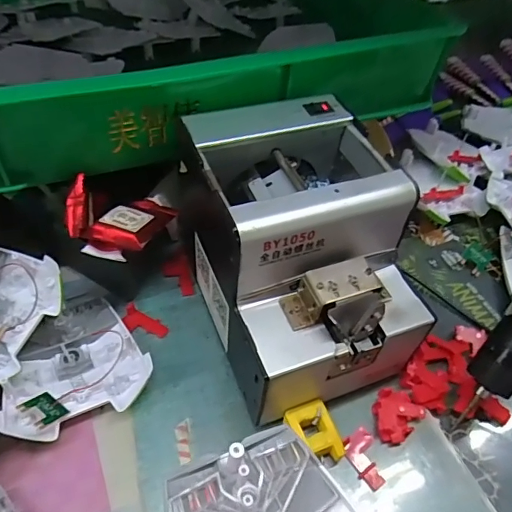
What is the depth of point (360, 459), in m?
0.312
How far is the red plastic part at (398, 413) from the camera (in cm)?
33.9
